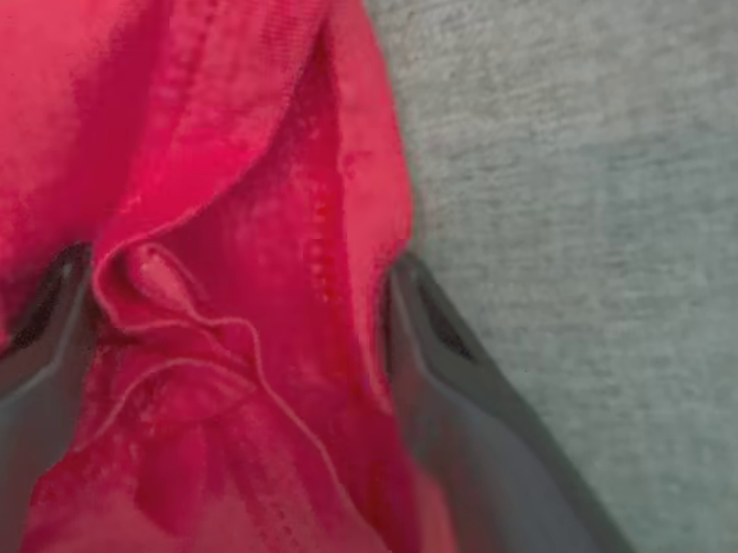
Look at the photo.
* **estimated depth of the spot at pixel 307,153:** 92 mm.
* **depth to the spot at pixel 245,118:** 87 mm.
* **distance camera to the spot at pixel 396,24:** 87 mm.
* **point-to-point distance the spot at pixel 619,257–the spot at pixel 245,118:** 49 mm.
* **camera depth of the spot at pixel 181,246:** 96 mm.
* **sensor-to-spot at pixel 619,257 distance:** 92 mm.
